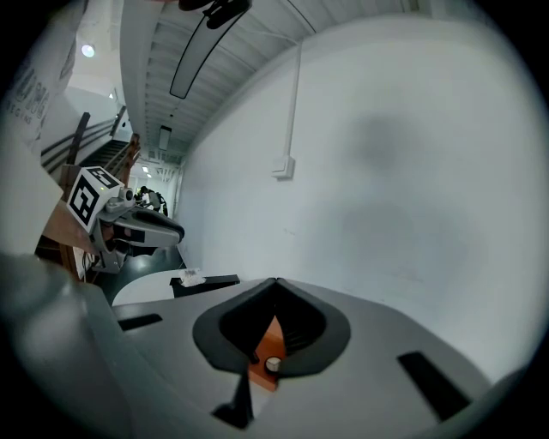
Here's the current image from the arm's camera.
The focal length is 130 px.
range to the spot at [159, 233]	6 inches.
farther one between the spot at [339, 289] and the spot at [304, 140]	The spot at [304, 140].
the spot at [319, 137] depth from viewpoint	17 inches.
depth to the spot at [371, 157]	13 inches.
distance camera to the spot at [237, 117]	37 inches.
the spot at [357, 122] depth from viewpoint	13 inches.
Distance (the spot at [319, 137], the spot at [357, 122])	6 inches.
